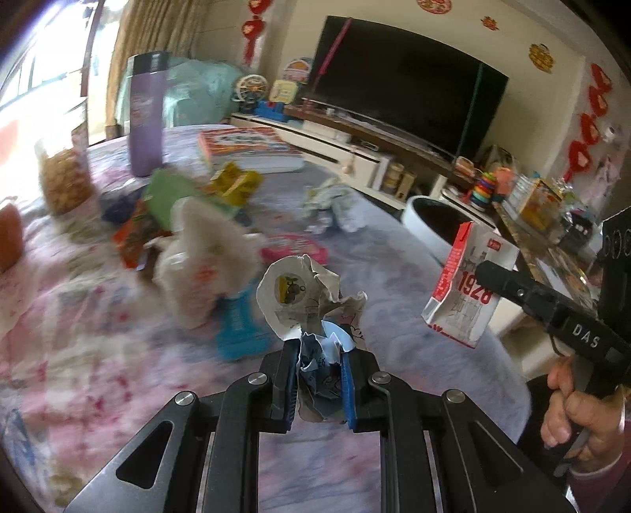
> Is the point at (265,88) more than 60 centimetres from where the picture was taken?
Yes.
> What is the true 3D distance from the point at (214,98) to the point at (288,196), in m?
Somewhere around 1.585 metres.
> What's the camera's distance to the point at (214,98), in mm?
1271 millimetres.
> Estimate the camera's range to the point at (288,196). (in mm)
Roughly 351 millimetres from the viewpoint.
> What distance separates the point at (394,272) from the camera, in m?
0.283 metres.
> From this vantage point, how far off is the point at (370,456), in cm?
About 12.5 centimetres.
